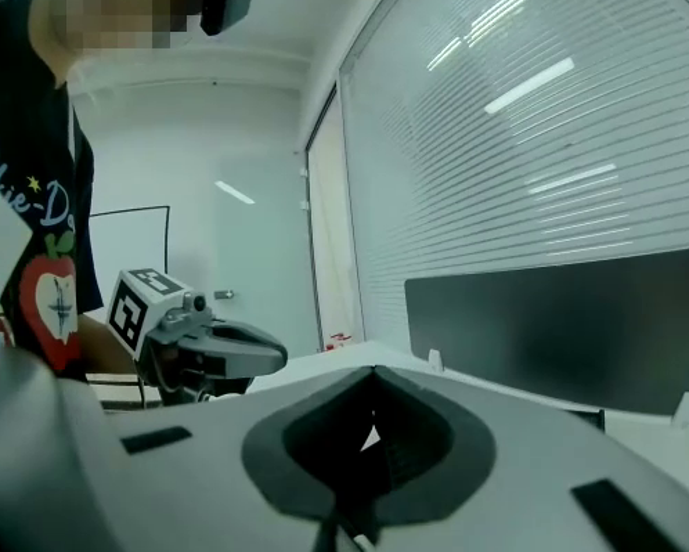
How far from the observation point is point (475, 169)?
38.8 centimetres

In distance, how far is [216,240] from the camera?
1679 millimetres

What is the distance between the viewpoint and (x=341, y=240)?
7.224 ft

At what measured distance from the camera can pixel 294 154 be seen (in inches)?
73.21

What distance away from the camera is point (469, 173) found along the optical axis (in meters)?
0.404

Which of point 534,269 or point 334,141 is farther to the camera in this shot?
point 334,141

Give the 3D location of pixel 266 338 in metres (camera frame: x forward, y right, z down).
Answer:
(0.219, -0.085, 0.067)

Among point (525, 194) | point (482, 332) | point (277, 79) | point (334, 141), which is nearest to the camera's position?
point (525, 194)

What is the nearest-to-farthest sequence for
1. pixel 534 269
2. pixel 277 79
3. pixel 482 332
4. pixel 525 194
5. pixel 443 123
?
pixel 534 269
pixel 525 194
pixel 482 332
pixel 443 123
pixel 277 79

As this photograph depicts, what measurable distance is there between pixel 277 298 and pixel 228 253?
0.565m

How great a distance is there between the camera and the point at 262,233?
1774 millimetres

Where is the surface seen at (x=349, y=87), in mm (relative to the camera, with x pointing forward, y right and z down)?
(937, -5, -1071)

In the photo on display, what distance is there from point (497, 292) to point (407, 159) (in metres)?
0.498

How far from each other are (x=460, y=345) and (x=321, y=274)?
1.540 meters

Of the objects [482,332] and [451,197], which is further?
[451,197]

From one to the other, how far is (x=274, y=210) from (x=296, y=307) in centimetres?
88.2

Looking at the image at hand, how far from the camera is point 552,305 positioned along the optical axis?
240mm

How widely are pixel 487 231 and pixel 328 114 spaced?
1.626 metres

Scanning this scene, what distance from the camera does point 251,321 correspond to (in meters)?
1.743

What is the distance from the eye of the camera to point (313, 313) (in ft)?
6.117

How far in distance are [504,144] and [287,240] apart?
1.734m

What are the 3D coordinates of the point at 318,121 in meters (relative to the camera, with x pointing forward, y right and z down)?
(1.485, -0.245, -1.276)
